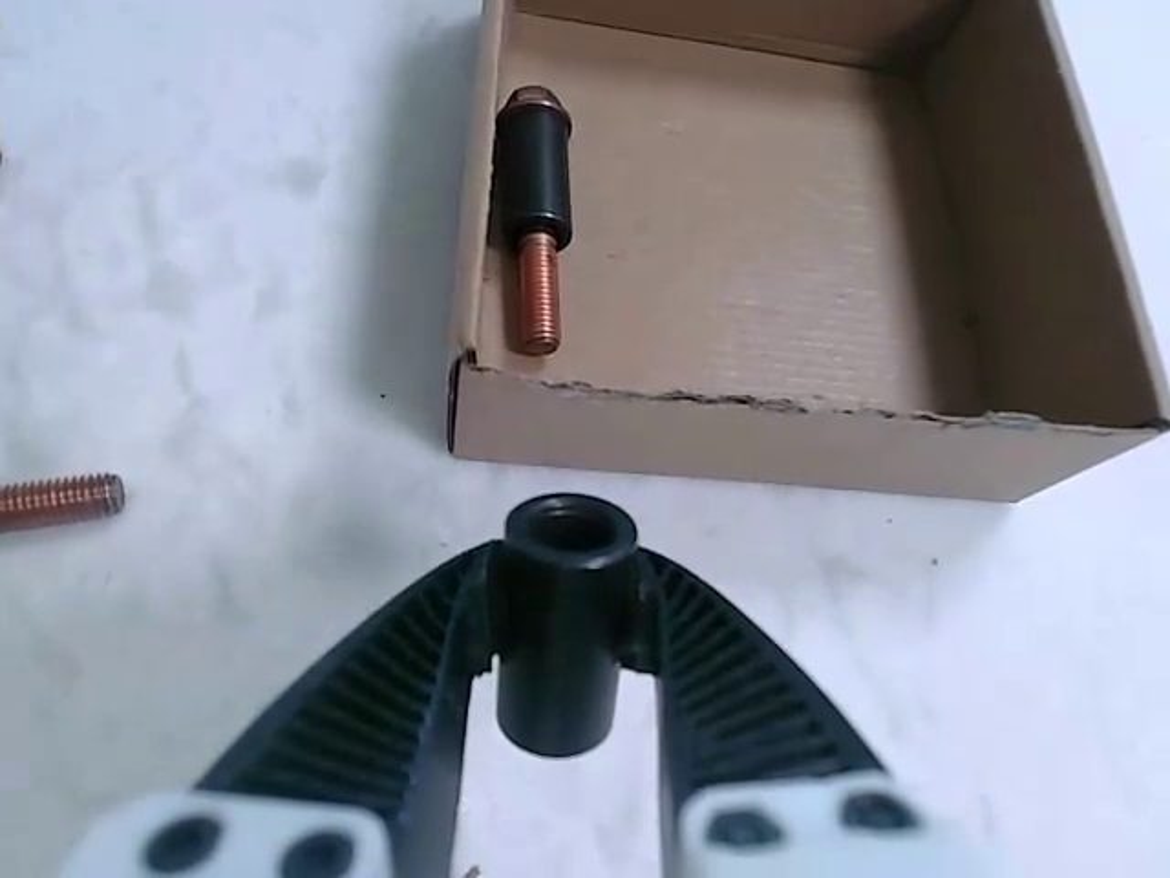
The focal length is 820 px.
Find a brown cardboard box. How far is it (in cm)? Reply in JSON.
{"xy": [733, 439], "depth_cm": 17.9}
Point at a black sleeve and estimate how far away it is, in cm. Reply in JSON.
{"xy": [569, 631], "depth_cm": 12.1}
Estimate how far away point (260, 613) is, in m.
0.18
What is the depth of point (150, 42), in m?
0.23
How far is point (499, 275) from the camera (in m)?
0.21
